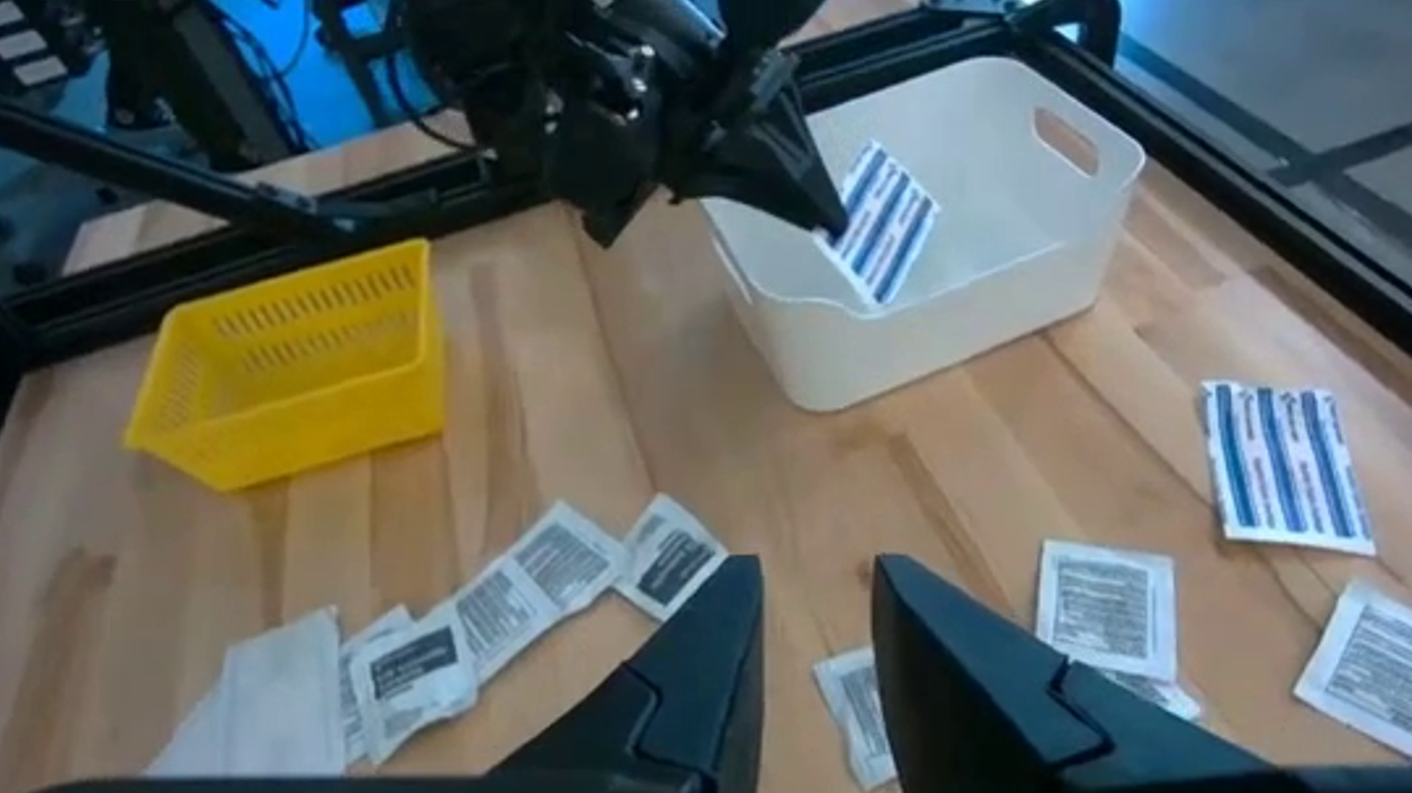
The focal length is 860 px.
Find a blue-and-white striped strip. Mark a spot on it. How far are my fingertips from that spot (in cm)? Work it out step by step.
Where the fingertips would meet: at (838, 604), depth ≈ 10.9 cm
Blue-and-white striped strip: at (881, 223), depth ≈ 42.1 cm
Forward = object depth − fingertip depth = 42.1 − 10.9 = 31.2 cm
Right of the fingertips ≈ 5.1 cm
Down from the fingertips ≈ -13.4 cm
Total distance = √(forward² + right² + down²) = √(31.2² + 5.1² + (-13.4)²) = 34.3 cm
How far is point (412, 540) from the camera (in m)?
0.414
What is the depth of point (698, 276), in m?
0.513
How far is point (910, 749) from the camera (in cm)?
9.2
